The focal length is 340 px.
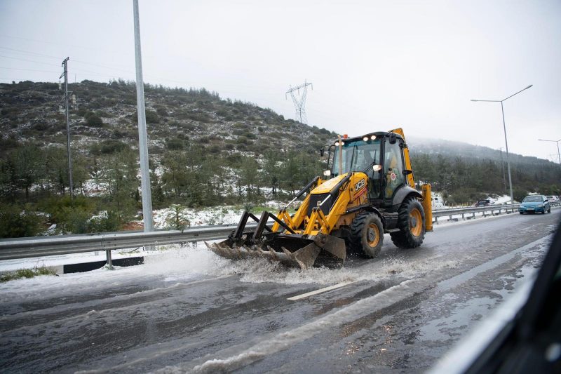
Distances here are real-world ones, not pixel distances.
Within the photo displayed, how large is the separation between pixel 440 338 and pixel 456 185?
2246 inches

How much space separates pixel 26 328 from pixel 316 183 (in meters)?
6.72

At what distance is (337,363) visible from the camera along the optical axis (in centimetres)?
304

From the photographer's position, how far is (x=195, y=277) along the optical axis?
7039mm

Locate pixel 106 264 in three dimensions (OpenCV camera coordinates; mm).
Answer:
(-4435, 1963, 8719)

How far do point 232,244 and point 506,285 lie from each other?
17.2 ft

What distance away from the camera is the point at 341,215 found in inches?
298

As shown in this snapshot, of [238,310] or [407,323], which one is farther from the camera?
[238,310]

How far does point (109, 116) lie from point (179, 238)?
5329 centimetres

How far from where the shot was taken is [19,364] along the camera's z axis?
3273mm

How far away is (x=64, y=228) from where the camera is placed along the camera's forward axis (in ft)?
51.7

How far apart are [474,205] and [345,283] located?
42544 millimetres

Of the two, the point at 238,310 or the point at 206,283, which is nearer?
the point at 238,310

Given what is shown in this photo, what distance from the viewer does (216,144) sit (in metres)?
50.6

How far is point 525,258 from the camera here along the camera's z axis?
7.05 meters

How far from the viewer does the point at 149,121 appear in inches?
2210

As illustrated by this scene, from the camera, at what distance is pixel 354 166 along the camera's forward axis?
9148mm

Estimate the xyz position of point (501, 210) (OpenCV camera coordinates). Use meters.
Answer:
(17.40, 1.83, 27.03)

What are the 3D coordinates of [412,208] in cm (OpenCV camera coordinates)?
(364, 58, 942)

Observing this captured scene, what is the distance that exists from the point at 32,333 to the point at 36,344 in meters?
0.49

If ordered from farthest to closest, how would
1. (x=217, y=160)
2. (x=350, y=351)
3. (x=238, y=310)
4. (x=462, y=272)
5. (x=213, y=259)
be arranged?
(x=217, y=160) > (x=213, y=259) > (x=462, y=272) > (x=238, y=310) > (x=350, y=351)

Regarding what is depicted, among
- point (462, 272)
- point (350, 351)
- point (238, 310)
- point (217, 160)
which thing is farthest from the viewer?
point (217, 160)

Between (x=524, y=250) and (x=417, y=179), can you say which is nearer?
(x=524, y=250)
